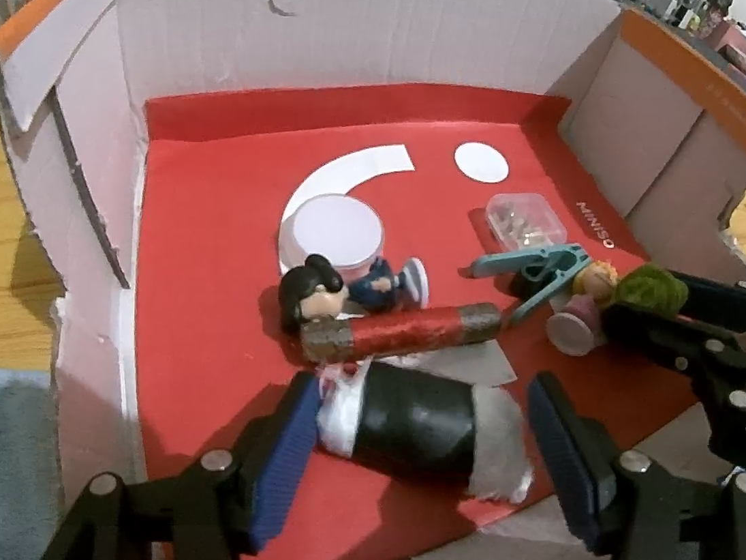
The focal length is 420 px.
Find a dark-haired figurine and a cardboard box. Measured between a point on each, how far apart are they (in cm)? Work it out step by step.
Dark-haired figurine: pixel (312, 290), depth ≈ 13.5 cm
Cardboard box: pixel (244, 11), depth ≈ 14.6 cm
Offset across the image ≈ 12.8 cm
Depth offset = 14.6 - 13.5 = 1.1 cm
Straight-line distance = sqrt(offset across the image^2 + depth offset^2) = sqrt(12.8^2 + 1.1^2) = 12.8 cm
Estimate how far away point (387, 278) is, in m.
0.146
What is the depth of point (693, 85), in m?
0.176
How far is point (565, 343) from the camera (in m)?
0.164
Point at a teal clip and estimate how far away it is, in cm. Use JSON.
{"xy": [565, 260], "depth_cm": 18.8}
